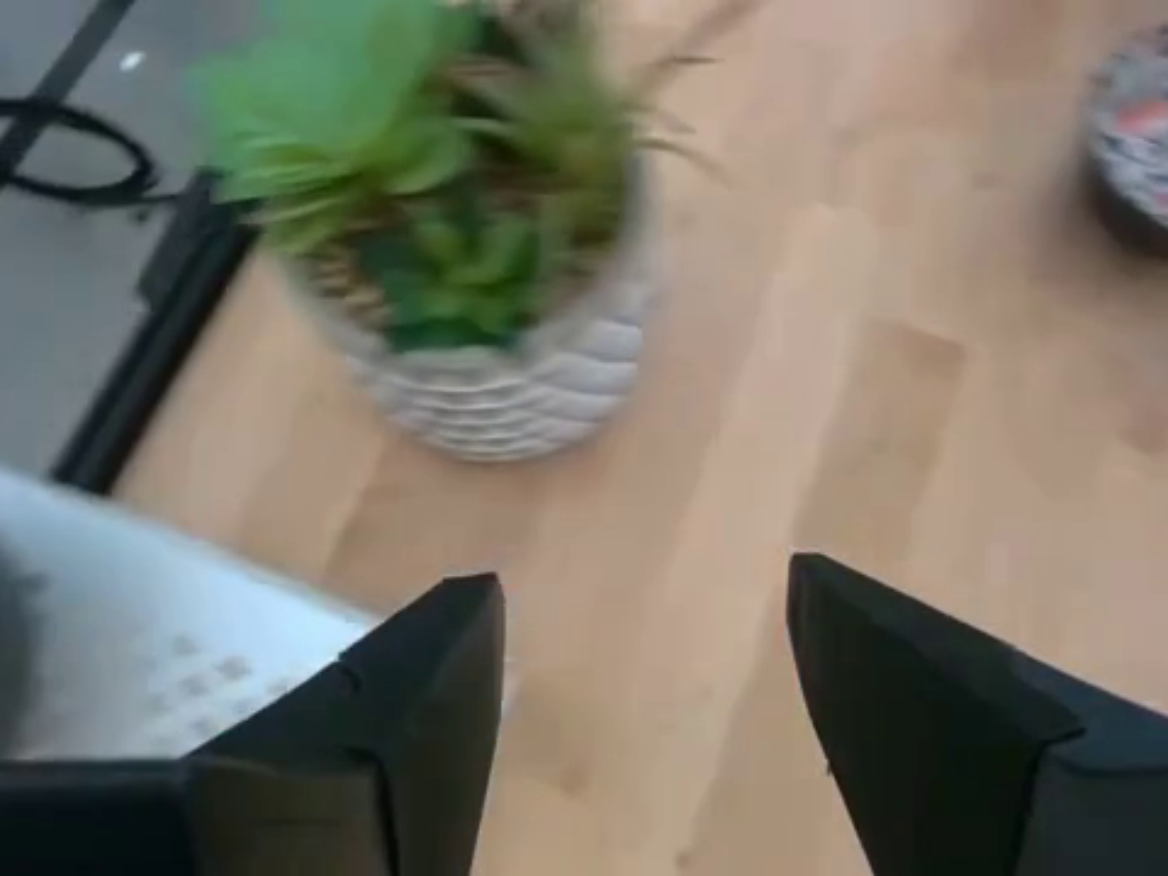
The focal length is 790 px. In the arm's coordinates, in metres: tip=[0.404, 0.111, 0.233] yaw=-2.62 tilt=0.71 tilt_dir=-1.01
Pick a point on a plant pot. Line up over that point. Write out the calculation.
Plant pot: pixel (487, 366)
Going straight down, the gripper lands at: (611, 689)
Offset right in the picture ≈ -0.039 m
Offset up in the picture ≈ 0.089 m
Picture right, in the arm's axes = (cos(yaw), sin(yaw)) = (cos(-2.62), sin(-2.62)) = (-0.867, -0.498)
Picture up, in the arm's axes = (-sin(yaw), cos(yaw)) = (0.498, -0.867)
Move = offset right * picture right + offset up * picture up = -0.039 * (-0.867, -0.498) + 0.089 * (0.498, -0.867) = (0.078, -0.058) m
New position = tip + move = (0.404, 0.111) + (0.078, -0.058) = (0.482, 0.053) m
Length of the move = sqrt(0.078^2 + (-0.058)^2) = 0.097 m
Lined up before moving (within 0.02 m)? 0.097 >= 0.02, so no
